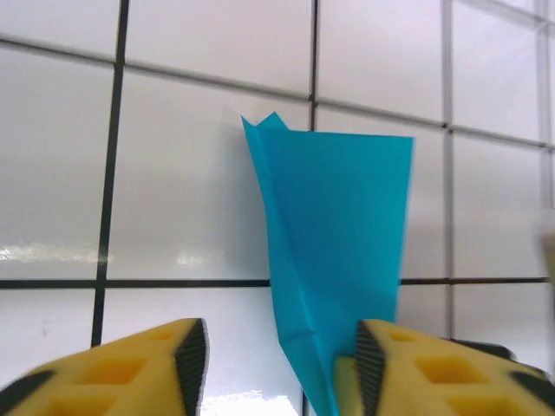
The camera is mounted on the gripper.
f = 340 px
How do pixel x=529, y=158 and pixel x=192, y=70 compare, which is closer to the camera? pixel x=192, y=70
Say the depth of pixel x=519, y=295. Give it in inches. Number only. 9.4
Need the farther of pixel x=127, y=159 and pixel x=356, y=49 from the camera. pixel x=356, y=49
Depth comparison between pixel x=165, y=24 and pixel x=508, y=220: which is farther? pixel x=508, y=220
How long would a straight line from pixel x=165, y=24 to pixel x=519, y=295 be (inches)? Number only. 11.1
